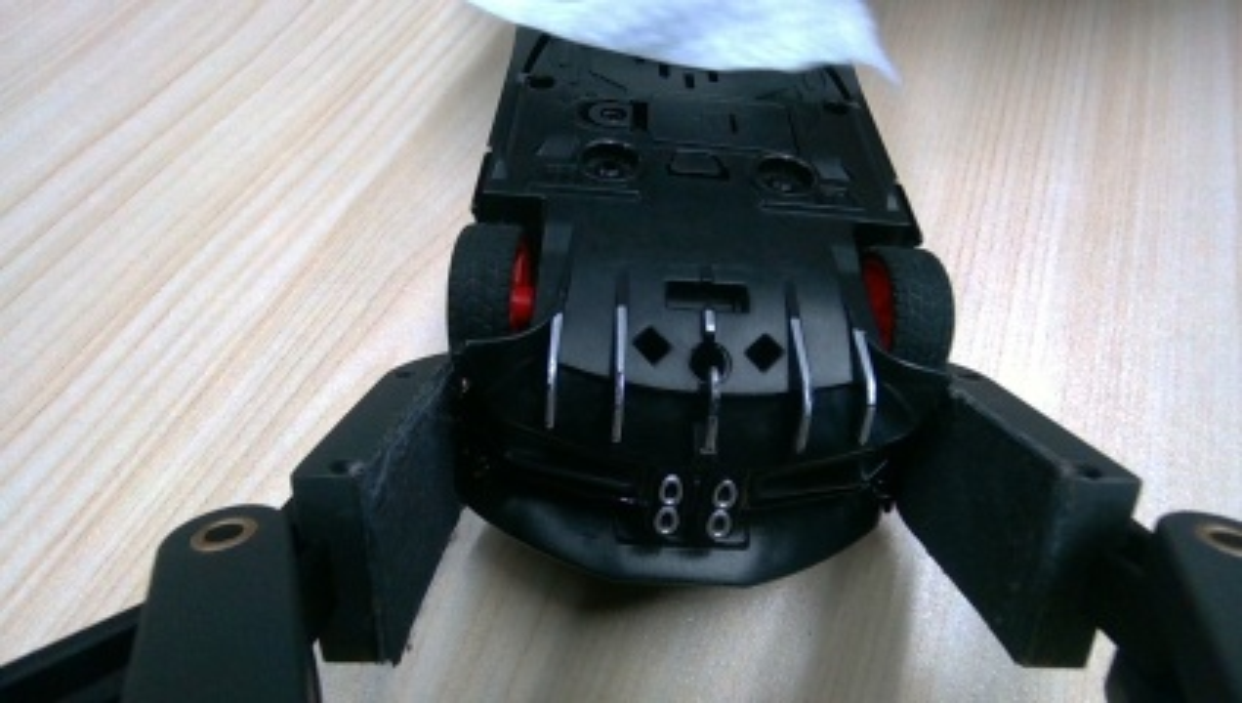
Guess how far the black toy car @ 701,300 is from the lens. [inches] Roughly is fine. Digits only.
3

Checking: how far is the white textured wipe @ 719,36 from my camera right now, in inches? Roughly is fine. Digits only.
5

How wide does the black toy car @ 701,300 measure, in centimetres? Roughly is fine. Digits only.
7

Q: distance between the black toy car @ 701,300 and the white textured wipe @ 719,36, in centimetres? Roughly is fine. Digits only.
6

